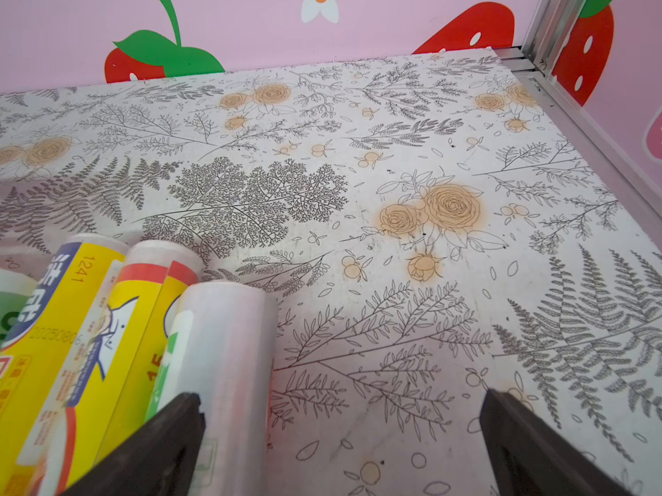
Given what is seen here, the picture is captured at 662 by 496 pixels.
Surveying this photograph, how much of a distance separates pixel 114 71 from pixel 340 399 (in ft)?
1.49

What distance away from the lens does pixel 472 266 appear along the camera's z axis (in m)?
0.19

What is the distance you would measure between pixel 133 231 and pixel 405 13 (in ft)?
1.19

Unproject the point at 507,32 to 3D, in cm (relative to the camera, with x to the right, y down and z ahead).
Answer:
(22.5, -25.6, 36.6)

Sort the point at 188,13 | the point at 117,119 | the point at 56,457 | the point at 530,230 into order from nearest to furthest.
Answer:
the point at 56,457, the point at 530,230, the point at 117,119, the point at 188,13

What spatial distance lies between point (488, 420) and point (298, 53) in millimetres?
405

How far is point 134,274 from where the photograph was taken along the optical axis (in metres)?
0.16

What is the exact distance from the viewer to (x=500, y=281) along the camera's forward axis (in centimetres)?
18.2

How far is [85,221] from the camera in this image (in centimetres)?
23.5

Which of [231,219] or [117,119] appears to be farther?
[117,119]

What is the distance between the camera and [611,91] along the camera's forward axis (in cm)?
29.4

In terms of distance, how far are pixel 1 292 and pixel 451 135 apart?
32.6 cm

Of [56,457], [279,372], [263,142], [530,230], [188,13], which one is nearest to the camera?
[56,457]

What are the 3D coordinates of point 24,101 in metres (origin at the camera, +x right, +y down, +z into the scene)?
(-0.354, -0.158, 0.350)

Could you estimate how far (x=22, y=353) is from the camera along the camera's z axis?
0.14m

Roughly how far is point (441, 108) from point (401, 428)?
0.27m

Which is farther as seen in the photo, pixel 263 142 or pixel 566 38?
pixel 566 38

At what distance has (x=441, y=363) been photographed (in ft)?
0.52

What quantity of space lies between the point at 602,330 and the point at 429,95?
9.63 inches

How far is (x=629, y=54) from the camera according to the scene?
27.4 cm

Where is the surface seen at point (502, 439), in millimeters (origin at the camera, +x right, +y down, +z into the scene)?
(49, 51, 83)

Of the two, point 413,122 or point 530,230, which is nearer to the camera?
point 530,230

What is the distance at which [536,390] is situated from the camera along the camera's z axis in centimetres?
14.6
